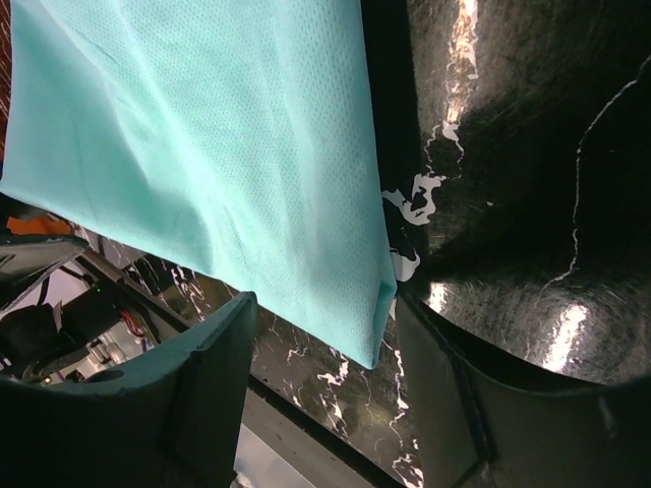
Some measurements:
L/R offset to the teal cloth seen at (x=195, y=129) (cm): left by 5.0
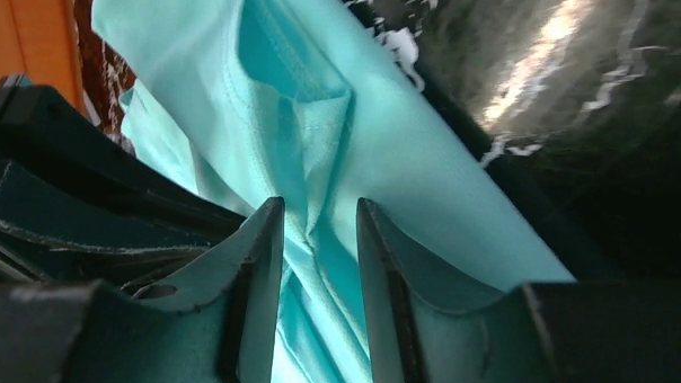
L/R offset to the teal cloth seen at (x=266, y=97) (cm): left by 1.7
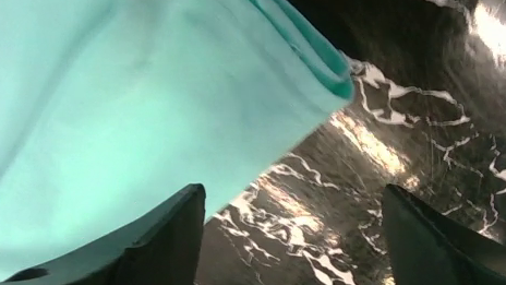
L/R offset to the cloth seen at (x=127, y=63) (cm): left by 7.2
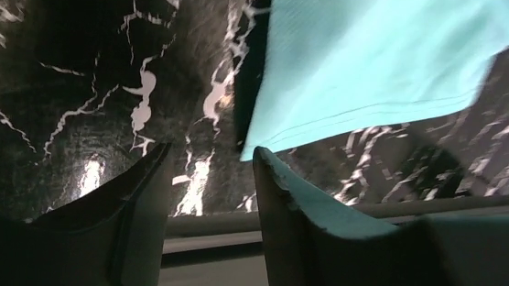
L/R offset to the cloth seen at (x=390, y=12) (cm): right by 8.6
